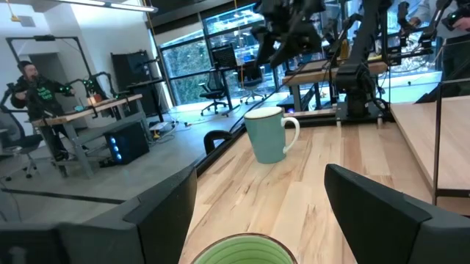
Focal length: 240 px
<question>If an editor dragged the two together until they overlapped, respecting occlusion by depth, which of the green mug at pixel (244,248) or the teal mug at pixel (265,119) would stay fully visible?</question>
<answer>The green mug.</answer>
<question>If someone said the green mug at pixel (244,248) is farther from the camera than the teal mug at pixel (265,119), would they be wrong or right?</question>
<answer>Wrong.</answer>
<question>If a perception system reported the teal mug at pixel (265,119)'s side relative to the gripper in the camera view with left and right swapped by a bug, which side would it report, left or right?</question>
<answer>Left.</answer>
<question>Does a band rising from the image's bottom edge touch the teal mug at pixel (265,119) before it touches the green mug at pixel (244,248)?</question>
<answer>No.</answer>
